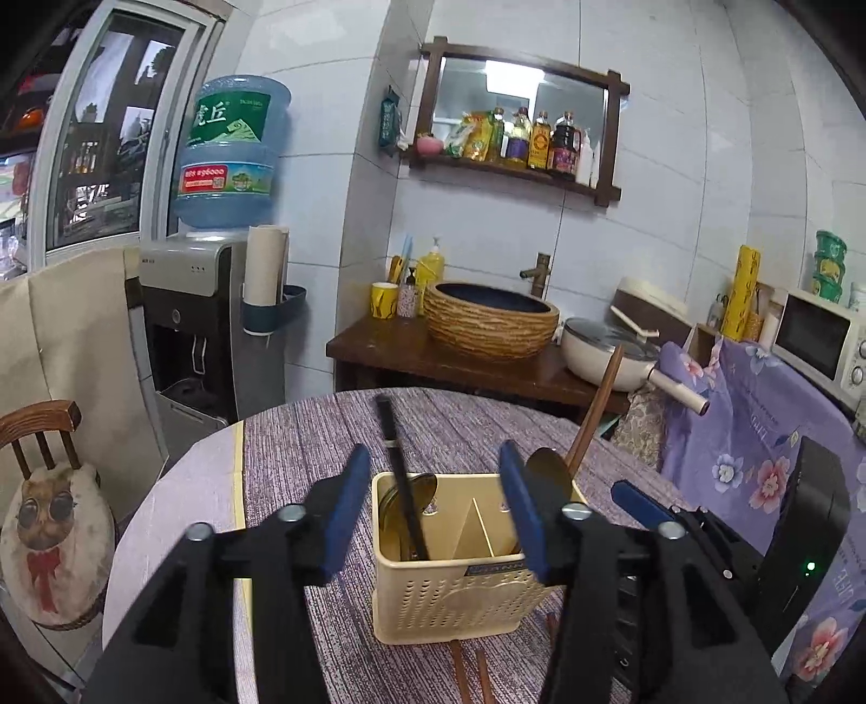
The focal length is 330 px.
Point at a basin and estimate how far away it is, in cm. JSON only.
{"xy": [488, 320], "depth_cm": 75.8}
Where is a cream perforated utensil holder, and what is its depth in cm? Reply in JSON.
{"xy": [456, 591], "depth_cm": 16.5}
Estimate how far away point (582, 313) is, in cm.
113.0
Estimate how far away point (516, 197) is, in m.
1.02
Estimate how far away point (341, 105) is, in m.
0.63
